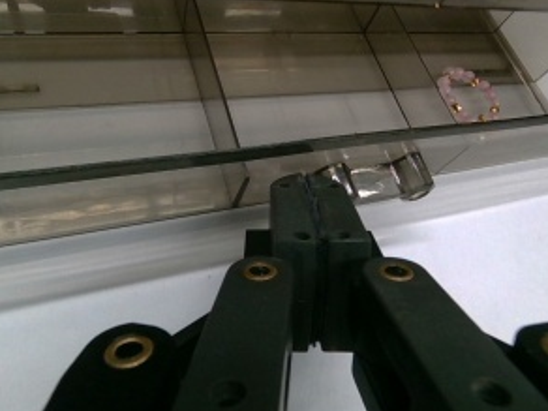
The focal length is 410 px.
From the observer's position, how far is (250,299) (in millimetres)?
62

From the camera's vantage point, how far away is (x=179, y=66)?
0.132 metres

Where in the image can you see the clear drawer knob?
(372, 177)

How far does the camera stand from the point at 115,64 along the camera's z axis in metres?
0.125

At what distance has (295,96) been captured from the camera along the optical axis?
14.1cm

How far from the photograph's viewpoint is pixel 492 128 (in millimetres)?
110

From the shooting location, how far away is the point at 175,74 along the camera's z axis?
130 mm

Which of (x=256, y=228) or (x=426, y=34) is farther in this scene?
(x=426, y=34)

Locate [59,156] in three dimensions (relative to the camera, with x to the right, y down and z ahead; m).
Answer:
(-0.057, -0.013, 0.108)

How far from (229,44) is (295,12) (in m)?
0.034

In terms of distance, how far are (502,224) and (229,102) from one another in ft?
0.338

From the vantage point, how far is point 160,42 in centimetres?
13.4

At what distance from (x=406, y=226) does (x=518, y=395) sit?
0.288 ft

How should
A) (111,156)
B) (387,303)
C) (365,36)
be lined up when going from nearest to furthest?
(387,303)
(111,156)
(365,36)

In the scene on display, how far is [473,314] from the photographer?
0.403 feet

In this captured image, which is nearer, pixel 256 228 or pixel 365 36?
pixel 256 228

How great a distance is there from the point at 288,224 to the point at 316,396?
49 millimetres

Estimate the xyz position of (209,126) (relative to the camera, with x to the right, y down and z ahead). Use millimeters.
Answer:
(-20, -24, 125)
